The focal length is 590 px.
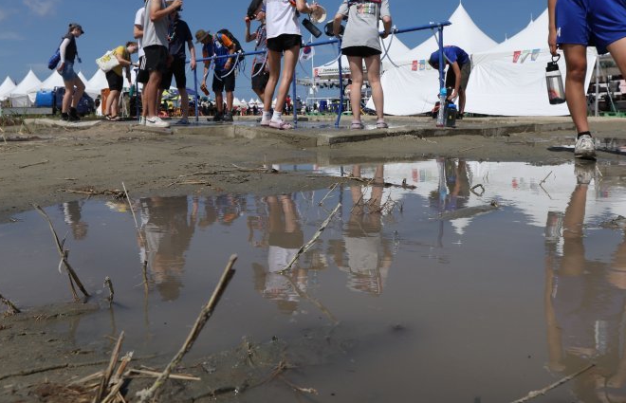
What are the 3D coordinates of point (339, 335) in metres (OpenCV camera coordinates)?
(0.05, 0.27, 1.24)

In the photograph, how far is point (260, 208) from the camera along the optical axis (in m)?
2.62

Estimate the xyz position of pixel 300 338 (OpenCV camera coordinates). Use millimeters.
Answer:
(-25, 276, 1221)

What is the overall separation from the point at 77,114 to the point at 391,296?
39.8ft

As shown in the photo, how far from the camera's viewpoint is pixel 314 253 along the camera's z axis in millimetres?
1835

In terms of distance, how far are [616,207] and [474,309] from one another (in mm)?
1486

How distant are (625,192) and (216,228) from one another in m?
2.02

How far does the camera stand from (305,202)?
2738 mm

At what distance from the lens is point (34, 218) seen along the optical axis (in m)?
2.45

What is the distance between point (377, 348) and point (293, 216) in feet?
4.23

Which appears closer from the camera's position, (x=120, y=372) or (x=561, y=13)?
(x=120, y=372)

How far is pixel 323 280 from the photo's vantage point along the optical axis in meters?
1.58

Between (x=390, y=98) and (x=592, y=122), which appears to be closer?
(x=592, y=122)

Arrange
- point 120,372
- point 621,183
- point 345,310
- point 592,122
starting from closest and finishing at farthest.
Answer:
1. point 120,372
2. point 345,310
3. point 621,183
4. point 592,122

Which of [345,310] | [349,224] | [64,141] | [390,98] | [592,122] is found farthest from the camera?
[390,98]

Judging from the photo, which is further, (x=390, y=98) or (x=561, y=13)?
(x=390, y=98)

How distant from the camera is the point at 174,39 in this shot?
8151 millimetres

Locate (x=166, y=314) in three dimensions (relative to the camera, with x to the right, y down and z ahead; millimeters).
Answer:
(-332, 253, 1369)

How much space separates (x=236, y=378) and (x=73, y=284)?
66 centimetres

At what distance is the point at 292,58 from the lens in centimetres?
638

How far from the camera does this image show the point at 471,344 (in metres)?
1.17

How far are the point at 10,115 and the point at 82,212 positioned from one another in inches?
584

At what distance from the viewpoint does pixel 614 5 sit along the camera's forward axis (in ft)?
13.3
